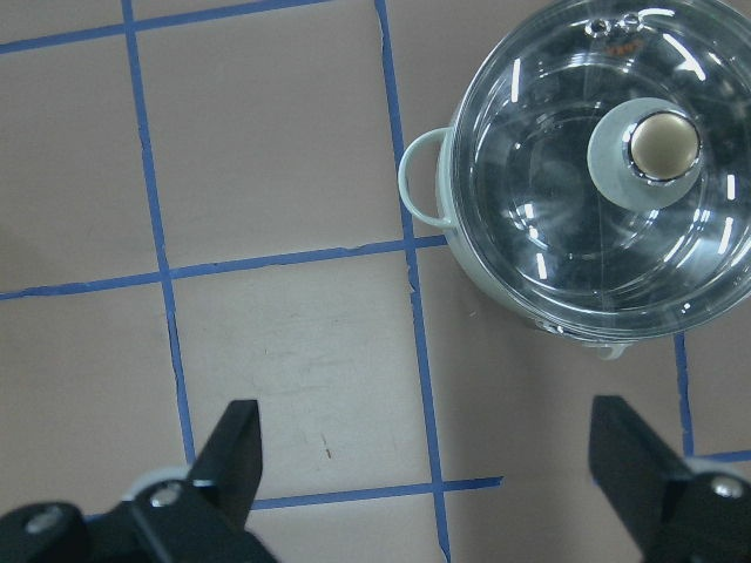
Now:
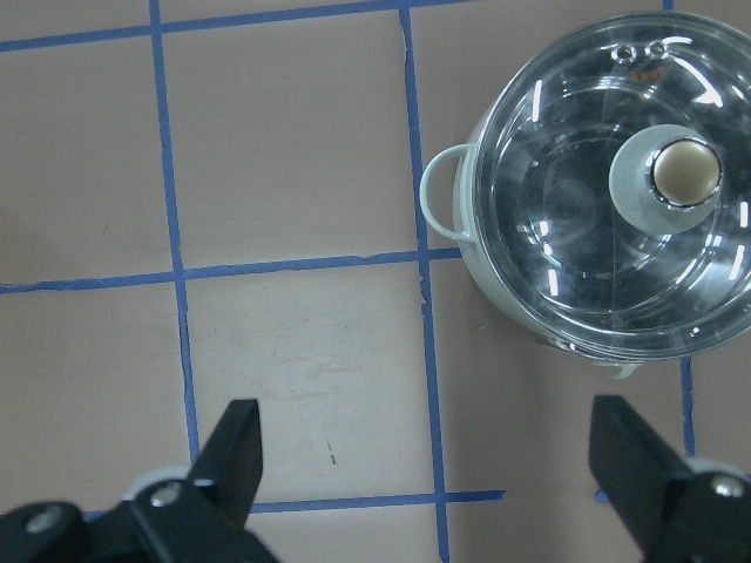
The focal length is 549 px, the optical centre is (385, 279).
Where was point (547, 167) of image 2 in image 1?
[530, 148]
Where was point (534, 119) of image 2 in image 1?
[514, 99]
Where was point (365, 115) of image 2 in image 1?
[344, 105]
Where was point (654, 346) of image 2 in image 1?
[645, 325]
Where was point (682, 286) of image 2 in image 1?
[671, 263]
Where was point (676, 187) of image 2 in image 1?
[654, 161]
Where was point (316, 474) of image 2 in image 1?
[312, 469]
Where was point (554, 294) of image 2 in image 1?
[543, 278]
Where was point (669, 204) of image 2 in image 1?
[649, 179]
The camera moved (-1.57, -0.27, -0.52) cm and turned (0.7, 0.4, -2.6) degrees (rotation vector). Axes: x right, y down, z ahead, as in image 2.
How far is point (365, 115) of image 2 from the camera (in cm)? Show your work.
Same point in image 1: (344, 105)
Lens distortion: small
Without the rotation = (344, 105) rotated by (-0.7, -0.4, 2.6) degrees = (348, 111)
Disparity in x = 348 - 365 = -17 px
Pixels from centre = 348 - 385 = -37 px
Depth = (focal length * move right - pixels from centre * move ahead) / disparity = (549 * (-1.57) - (-37) * (-0.52)) / (-17) = (-861.93 - 19.24) / (-17) = -881.17 / (-17) = 51.8 cm
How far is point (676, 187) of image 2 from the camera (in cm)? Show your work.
Same point in image 1: (654, 161)
Lens distortion: small
Without the rotation = (654, 161) rotated by (-0.7, -0.4, 2.6) degrees = (654, 181)
Disparity in x = 654 - 676 = -22 px
Pixels from centre = 654 - 385 = 269 px
Depth = (focal length * move right - pixels from centre * move ahead) / disparity = (549 * (-1.57) - 269 * (-0.52)) / (-22) = (-861.93 - (-139.88)) / (-22) = -722.05 / (-22) = 32.8 cm
